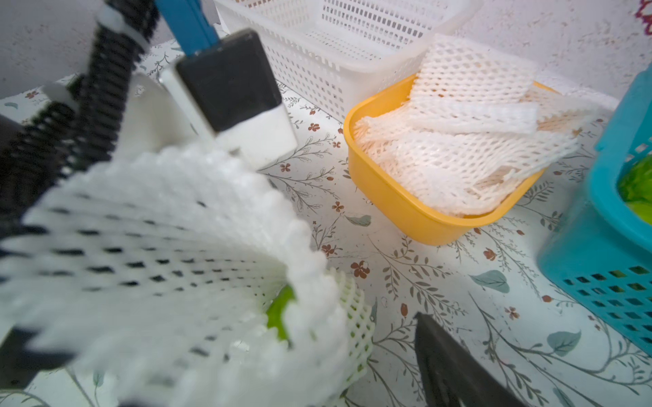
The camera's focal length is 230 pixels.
Estimate the distance from the camera to the yellow tub at <387, 197>. Give it in centimeters. Round it. Just the number.
22
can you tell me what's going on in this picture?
a white foam net with something green inside is close to the camera, with a yellow tub of more foam netting, a white basket and a teal basket on a patterned surface behind it.
How far back from the lens is point <509, 20> in centimeters? Round it. Just the number.
40
Point <397, 312> nearer to the lens than point <563, 208>?
Yes
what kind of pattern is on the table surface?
leafy vines with small flowers
Which one's nearer, point <325, 94> or point <544, 374>?
point <544, 374>
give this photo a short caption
foam net sleeves and plastic baskets on a table
